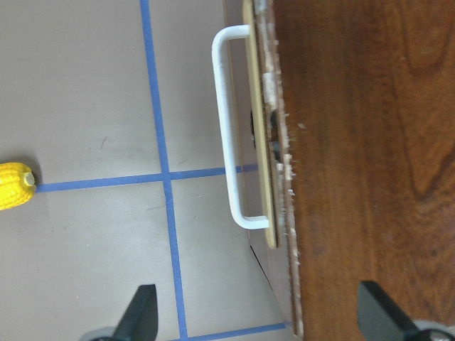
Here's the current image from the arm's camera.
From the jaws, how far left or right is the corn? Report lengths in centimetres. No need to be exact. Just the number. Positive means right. -24
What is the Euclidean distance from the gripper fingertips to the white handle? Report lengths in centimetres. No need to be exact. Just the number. 19
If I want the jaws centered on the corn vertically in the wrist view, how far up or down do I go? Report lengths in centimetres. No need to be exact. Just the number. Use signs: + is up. +2
